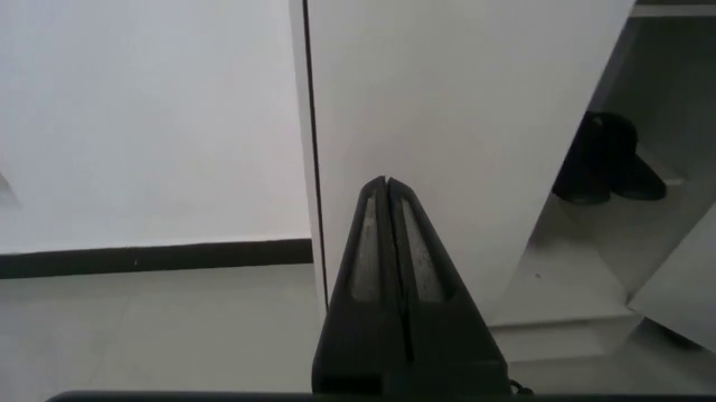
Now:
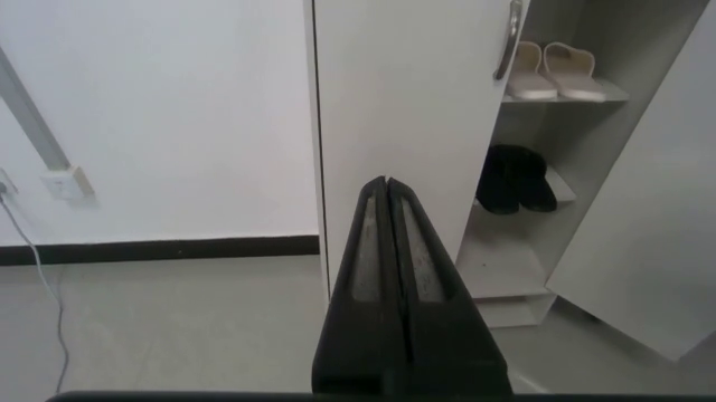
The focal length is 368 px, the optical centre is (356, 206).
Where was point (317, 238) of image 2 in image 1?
[309, 242]
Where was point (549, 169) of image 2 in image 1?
[639, 140]
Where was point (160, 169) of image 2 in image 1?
[95, 150]
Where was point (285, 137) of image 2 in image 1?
[264, 104]
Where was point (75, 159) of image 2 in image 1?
out of view
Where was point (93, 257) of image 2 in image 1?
[21, 270]
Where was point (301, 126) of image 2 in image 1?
[285, 87]
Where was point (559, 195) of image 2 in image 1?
[664, 177]
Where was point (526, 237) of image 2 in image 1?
[590, 238]
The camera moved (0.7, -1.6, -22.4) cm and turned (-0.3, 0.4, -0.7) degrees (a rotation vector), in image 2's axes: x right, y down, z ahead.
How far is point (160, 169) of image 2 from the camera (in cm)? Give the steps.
Same point in image 1: (95, 150)
Lens distortion: small
With the camera's turn undone = (95, 150) rotated by (0.3, -0.4, 0.7) degrees = (92, 145)
Disparity in x = 92 - 160 = -68 px
Pixels from centre = 92 - 356 = -264 px
Depth = (focal length * move right - pixels from centre * move ahead) / disparity = (368 * 0.7 - (-264) * (-22.4)) / (-68) = (257.6 - 5913.6) / (-68) = -5656 / (-68) = 83.2 cm
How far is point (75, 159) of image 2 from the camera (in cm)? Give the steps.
Same point in image 1: out of view, so can't triangulate
Depth ~ 78.9 cm
